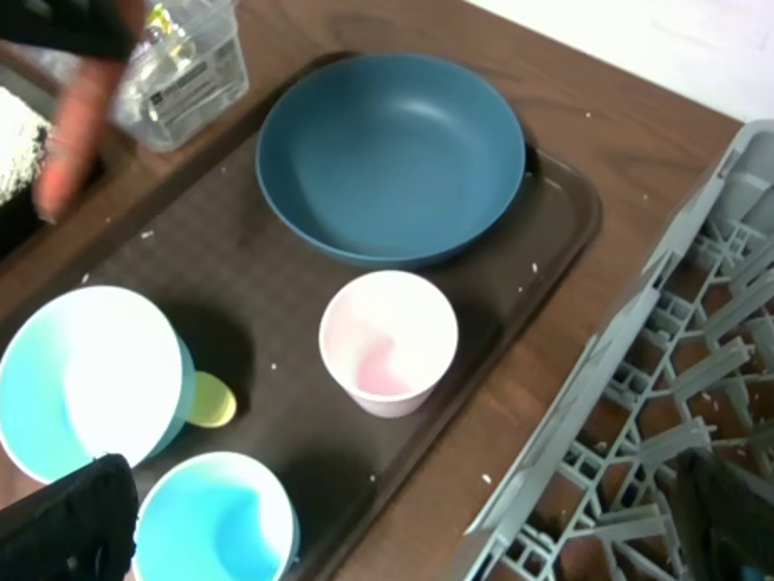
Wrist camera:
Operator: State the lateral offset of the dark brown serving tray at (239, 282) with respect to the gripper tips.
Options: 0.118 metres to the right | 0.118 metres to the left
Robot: 0.118 metres to the left
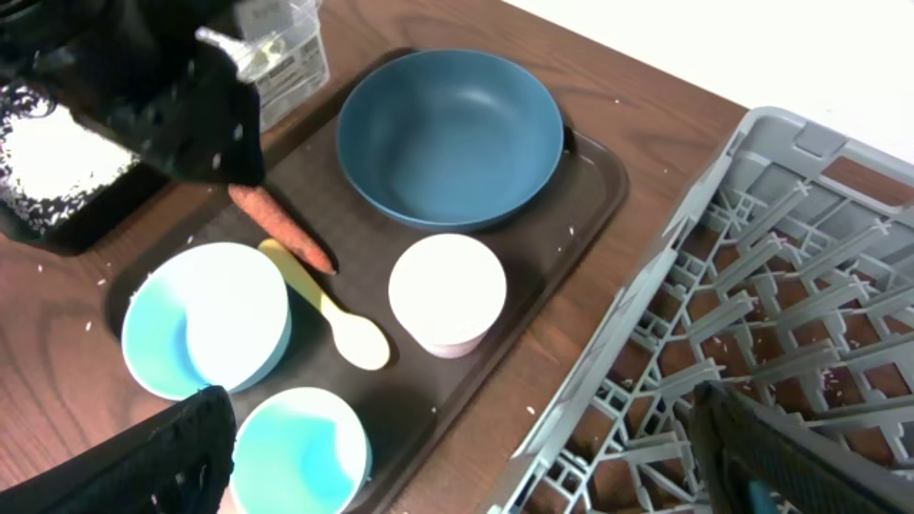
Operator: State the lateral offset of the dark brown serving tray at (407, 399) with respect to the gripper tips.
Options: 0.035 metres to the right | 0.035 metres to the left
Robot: 0.035 metres to the left
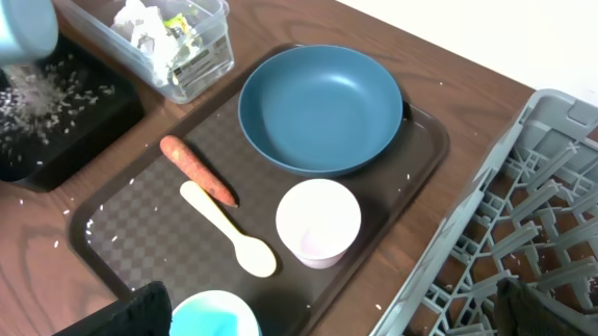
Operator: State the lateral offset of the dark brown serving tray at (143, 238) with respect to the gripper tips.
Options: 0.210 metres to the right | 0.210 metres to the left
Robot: 0.210 metres to the left
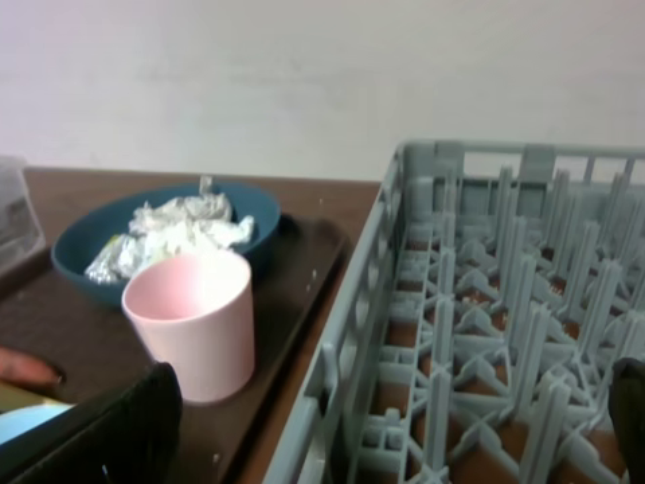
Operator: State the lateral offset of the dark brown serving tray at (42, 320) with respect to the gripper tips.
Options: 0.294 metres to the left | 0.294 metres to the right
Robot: 0.294 metres to the left
